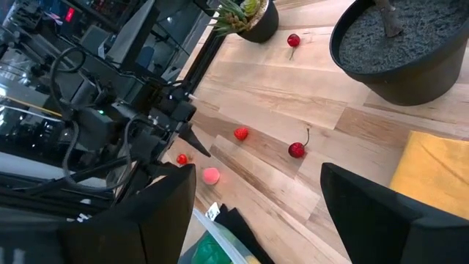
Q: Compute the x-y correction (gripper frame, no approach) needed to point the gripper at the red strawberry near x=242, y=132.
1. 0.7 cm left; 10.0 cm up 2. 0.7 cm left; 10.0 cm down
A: 2. 0.7 cm left; 10.0 cm down
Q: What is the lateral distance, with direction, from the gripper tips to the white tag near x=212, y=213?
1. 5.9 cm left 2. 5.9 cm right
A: 1. 5.9 cm left
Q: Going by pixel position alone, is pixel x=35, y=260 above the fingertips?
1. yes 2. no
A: 2. no
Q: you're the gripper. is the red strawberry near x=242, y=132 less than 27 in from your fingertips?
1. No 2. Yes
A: 2. Yes
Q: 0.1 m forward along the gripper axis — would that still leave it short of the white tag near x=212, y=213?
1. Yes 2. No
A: 1. Yes
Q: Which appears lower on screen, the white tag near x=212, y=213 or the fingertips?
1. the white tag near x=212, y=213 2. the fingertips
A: 1. the white tag near x=212, y=213
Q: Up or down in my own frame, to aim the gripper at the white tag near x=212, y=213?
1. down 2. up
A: 1. down
